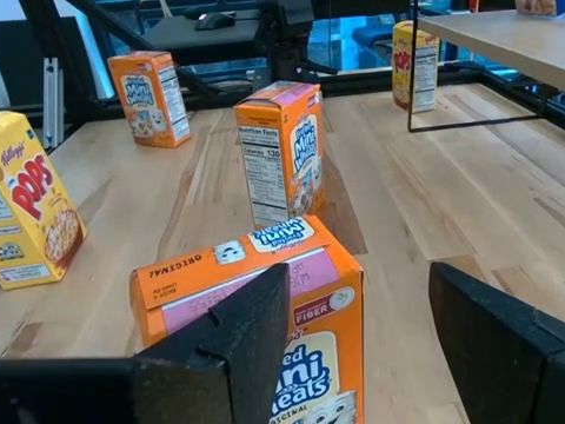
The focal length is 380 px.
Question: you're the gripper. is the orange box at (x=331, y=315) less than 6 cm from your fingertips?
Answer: Yes

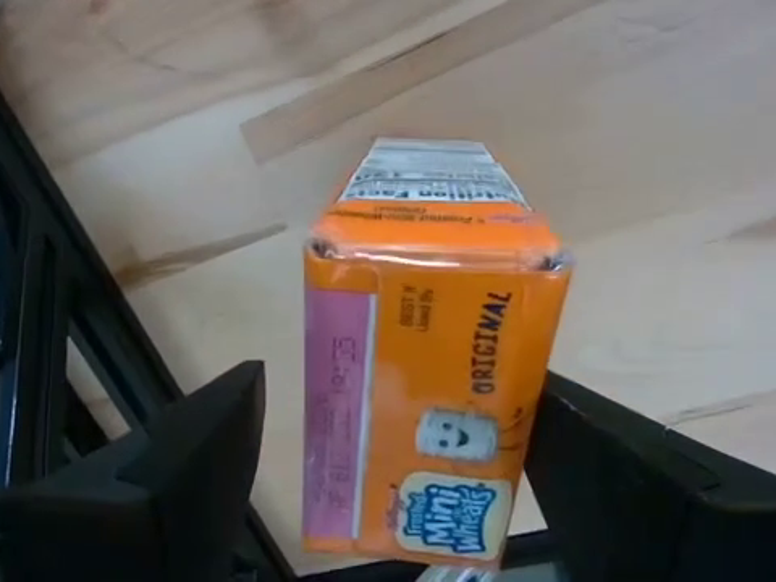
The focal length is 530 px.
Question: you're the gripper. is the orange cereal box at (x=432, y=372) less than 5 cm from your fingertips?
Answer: Yes

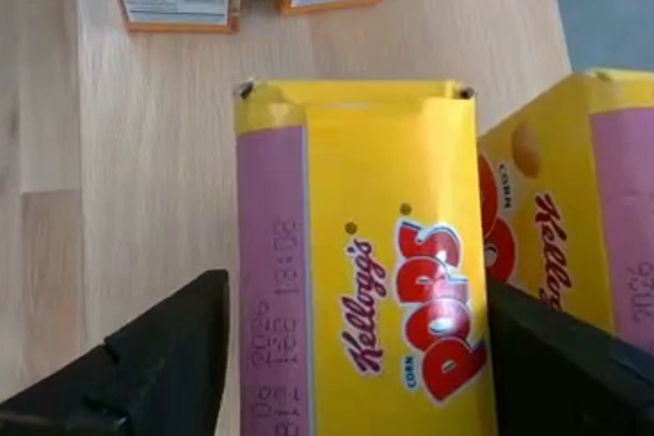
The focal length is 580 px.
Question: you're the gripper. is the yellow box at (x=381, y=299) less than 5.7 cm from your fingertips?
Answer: Yes

